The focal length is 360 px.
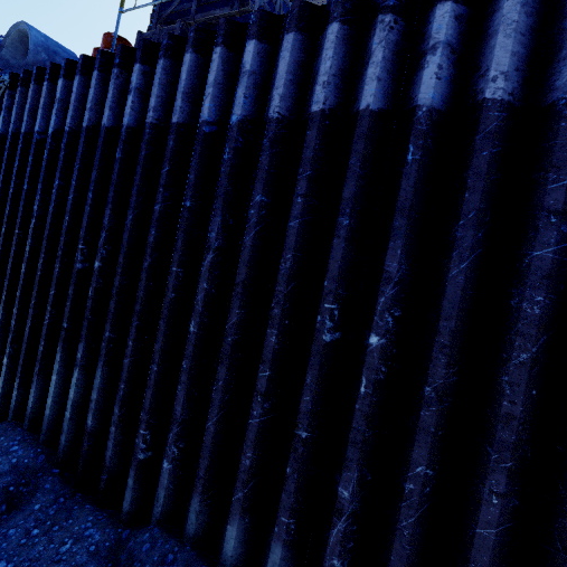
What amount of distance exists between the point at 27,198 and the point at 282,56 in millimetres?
5225

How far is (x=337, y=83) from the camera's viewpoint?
3.48 metres

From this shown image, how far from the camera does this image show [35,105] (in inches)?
250

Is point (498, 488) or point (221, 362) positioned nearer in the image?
point (498, 488)

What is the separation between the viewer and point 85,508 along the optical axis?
452 centimetres

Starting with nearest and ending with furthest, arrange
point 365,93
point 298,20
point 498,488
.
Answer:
point 498,488, point 365,93, point 298,20

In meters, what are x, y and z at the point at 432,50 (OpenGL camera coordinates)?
(1.25, 1.96, -3.00)

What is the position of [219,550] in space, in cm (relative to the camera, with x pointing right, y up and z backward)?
(-67, -275, -374)

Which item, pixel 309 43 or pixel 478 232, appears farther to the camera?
pixel 309 43

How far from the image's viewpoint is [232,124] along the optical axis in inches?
157

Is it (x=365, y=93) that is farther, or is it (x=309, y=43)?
(x=309, y=43)

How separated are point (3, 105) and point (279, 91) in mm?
6516

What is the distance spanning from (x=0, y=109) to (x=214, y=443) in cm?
805

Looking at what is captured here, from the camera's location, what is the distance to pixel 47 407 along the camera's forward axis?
5291 millimetres

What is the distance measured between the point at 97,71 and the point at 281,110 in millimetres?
3616

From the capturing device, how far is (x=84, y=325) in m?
5.01

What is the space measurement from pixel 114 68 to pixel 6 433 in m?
5.74

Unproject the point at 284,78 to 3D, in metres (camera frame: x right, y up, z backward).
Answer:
(0.00, 2.15, -3.69)

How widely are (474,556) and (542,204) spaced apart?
8.33 ft

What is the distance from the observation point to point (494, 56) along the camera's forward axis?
2.78 m

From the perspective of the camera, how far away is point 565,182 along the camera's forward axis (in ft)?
8.30

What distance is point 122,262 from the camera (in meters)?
4.72

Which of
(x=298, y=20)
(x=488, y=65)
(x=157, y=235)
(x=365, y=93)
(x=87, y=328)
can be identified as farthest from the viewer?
(x=87, y=328)
